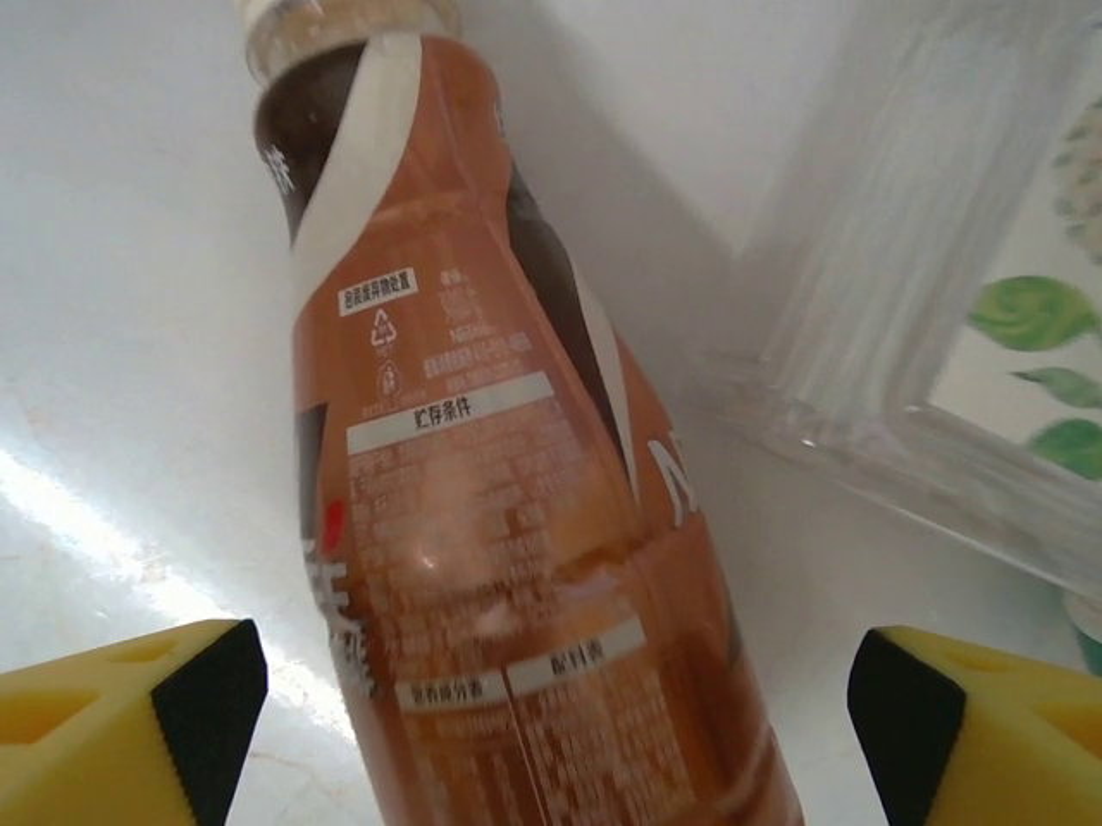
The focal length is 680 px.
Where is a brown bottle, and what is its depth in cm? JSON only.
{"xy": [500, 517], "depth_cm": 7.7}
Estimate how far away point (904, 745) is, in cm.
8.2
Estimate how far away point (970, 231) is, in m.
0.07
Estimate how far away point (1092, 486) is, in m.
0.08
